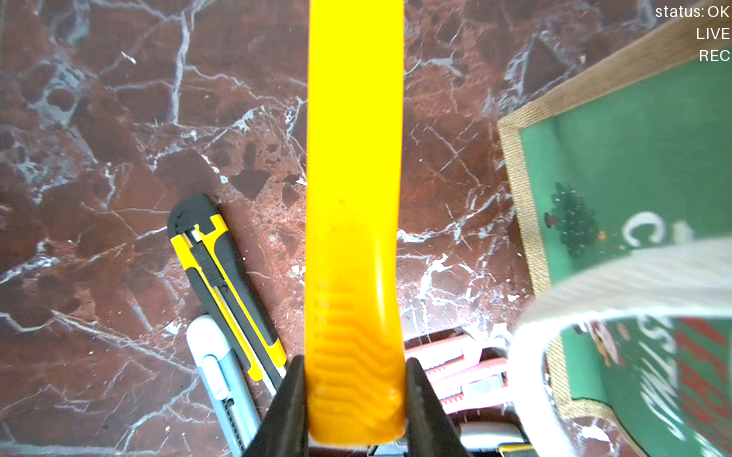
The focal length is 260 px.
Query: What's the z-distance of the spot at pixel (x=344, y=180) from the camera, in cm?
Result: approximately 6.9 centimeters
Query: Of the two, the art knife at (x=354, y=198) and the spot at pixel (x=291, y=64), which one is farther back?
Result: the spot at pixel (x=291, y=64)
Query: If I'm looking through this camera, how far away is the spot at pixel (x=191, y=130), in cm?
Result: approximately 20.4 centimeters
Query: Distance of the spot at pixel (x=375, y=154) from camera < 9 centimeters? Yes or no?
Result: yes
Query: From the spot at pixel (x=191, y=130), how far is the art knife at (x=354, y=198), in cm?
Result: approximately 20.2 centimeters
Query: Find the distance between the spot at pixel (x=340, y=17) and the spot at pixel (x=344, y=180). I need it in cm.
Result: approximately 3.8 centimeters
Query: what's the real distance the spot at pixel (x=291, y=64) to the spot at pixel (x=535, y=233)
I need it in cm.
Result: approximately 24.4 centimeters
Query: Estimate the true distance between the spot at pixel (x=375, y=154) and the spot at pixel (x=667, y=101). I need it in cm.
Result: approximately 15.2 centimeters
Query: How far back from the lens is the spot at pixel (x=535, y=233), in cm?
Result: approximately 22.3 centimeters
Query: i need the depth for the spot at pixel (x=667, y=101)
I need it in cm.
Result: approximately 12.0 centimeters
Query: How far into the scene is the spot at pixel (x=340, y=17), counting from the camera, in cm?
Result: approximately 6.4 centimeters
